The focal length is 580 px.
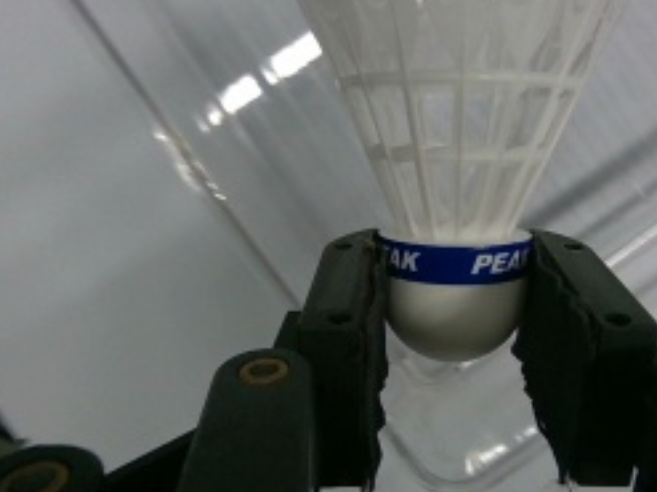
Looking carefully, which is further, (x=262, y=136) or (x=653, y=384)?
(x=262, y=136)

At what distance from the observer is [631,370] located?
70 mm

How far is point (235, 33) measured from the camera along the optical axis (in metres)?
0.18

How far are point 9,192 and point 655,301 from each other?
0.675 feet

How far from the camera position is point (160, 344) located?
18.9 centimetres

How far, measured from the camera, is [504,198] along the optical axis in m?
0.08

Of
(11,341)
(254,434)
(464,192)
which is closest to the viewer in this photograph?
(254,434)

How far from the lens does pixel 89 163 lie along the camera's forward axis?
191 mm

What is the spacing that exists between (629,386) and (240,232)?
134mm

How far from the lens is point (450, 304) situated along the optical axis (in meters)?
0.09

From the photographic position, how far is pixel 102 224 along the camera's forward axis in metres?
0.19

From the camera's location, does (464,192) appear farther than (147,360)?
No

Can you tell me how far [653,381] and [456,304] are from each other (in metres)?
0.03

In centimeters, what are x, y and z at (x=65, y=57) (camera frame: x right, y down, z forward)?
(-8.1, -5.8, 19.1)

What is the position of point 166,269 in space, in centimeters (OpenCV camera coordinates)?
(-5.0, 0.8, 18.9)

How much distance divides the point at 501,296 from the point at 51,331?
0.511 feet

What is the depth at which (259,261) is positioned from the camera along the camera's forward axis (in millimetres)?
185

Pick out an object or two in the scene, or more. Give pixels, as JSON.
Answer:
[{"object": "shuttlecock", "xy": [456, 142]}]
